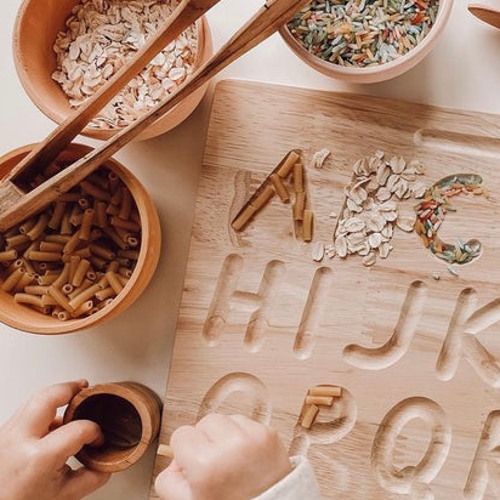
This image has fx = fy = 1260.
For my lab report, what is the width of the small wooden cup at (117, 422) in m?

0.048 m

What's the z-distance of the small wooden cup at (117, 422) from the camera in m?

0.637 m

